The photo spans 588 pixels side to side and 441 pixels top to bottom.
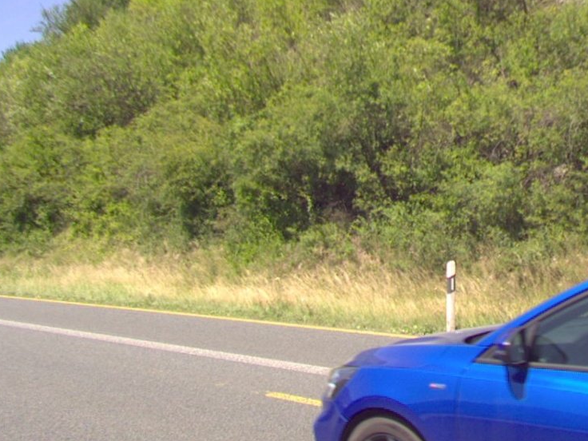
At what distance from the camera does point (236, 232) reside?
818 inches

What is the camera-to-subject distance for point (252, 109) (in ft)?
77.9

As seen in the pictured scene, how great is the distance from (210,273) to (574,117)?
9557 mm

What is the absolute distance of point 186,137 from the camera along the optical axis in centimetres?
2319

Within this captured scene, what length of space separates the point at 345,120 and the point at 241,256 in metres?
4.56

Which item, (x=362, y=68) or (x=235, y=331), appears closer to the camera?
(x=235, y=331)

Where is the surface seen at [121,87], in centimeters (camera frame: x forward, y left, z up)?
(2961, 596, 458)

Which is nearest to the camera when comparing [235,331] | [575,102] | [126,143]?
[235,331]

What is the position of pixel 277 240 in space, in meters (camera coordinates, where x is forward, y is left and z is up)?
(19.43, 0.33, -0.48)

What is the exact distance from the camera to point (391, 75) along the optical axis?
57.2 feet

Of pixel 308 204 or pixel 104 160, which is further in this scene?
pixel 104 160

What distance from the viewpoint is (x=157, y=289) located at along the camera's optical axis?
2054 cm

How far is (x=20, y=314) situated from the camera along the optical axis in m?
17.3

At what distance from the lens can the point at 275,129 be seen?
59.9ft

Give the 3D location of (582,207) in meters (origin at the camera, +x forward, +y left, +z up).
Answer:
(13.65, -5.14, 0.23)

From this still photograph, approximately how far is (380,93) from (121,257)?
11.1m

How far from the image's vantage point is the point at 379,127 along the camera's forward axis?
18.1 m

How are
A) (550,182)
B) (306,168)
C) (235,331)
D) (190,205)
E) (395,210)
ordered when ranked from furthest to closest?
(190,205)
(306,168)
(395,210)
(550,182)
(235,331)

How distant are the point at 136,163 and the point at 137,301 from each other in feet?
22.5

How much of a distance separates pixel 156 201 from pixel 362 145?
284 inches

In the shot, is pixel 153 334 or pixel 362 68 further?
pixel 362 68

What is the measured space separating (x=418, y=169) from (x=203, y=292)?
581 centimetres

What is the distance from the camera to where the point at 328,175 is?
1850 cm
